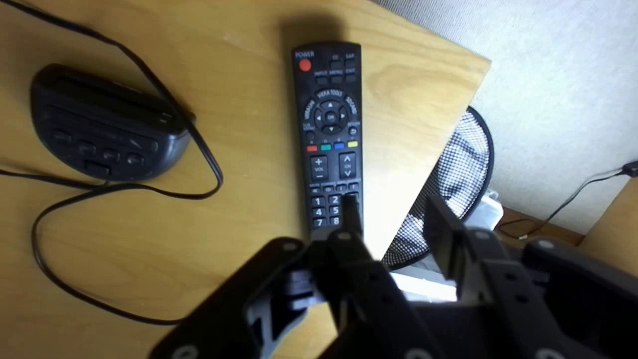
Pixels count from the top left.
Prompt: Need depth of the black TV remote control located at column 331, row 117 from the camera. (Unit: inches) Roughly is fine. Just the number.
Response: 11

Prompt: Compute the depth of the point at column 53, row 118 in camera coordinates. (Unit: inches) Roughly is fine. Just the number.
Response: 10

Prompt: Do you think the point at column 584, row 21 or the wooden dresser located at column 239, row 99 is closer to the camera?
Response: wooden dresser located at column 239, row 99

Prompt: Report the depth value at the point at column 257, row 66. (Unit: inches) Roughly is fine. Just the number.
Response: 11

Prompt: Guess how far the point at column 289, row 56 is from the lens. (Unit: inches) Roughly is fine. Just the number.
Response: 11

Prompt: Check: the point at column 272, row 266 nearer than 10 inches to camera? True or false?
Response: True

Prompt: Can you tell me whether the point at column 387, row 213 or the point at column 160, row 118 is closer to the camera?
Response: point at column 160, row 118

